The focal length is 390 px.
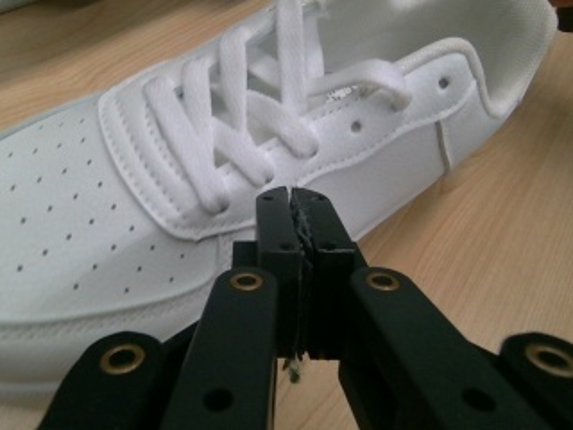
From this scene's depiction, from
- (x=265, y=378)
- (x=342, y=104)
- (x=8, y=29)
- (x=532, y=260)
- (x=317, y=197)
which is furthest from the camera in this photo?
(x=532, y=260)

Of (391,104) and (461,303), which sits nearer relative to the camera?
(391,104)

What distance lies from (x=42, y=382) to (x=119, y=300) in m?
0.032

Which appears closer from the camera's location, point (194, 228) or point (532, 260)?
point (194, 228)

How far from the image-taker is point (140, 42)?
216 mm

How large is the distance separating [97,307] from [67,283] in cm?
1.2

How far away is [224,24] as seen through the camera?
24.7 centimetres

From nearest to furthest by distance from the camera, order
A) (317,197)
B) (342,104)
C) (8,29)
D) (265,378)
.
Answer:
(265,378)
(317,197)
(342,104)
(8,29)

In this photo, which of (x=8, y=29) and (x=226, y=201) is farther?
(x=8, y=29)

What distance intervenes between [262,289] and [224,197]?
0.163 ft

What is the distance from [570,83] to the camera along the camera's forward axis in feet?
1.215

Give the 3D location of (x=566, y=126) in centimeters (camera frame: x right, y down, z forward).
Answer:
(22.5, -7.2, 33.4)

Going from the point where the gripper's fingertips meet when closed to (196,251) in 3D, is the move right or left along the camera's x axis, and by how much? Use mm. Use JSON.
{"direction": "left", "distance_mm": 28}

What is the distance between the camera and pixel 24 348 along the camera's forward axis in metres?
0.102

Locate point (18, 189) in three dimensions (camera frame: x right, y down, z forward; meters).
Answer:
(-0.095, -0.009, 0.129)

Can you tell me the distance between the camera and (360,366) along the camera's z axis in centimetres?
7.6

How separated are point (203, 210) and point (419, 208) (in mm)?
157

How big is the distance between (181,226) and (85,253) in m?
0.032

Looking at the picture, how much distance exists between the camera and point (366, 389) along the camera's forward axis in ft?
0.239

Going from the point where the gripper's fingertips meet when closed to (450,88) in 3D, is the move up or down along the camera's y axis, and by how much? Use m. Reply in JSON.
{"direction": "up", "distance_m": 0.044}

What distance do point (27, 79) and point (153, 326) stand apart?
14.9 cm

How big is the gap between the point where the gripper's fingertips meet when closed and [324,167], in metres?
0.027

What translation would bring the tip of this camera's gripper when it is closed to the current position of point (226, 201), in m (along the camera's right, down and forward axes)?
(-0.018, -0.006, 0.004)

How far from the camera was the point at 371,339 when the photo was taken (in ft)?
0.217

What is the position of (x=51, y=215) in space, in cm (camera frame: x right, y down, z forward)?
(-7.9, 0.0, 12.2)

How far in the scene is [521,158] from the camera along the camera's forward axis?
0.961 feet

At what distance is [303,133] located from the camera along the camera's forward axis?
4.73 inches
